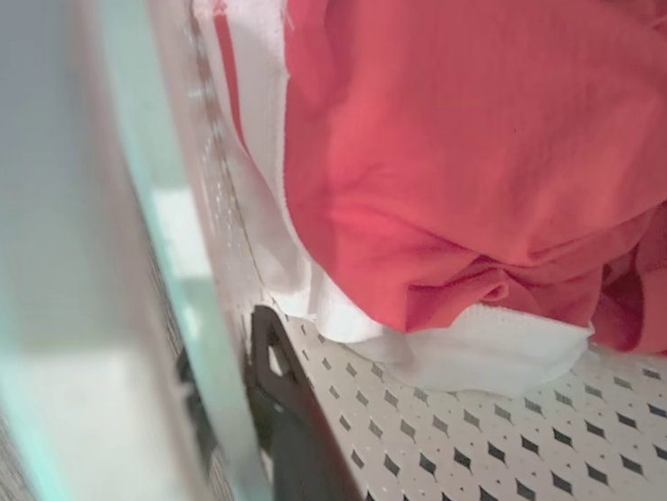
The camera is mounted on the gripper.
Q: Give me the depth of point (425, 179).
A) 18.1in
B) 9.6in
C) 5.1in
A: C) 5.1in
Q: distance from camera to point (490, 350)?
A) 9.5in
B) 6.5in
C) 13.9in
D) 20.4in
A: B) 6.5in
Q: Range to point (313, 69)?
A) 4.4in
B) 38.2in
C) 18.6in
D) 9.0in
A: A) 4.4in
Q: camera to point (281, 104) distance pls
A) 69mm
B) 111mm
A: B) 111mm
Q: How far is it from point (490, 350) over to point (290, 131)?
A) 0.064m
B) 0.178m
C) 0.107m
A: C) 0.107m
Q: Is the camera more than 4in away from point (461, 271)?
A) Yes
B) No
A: A) Yes
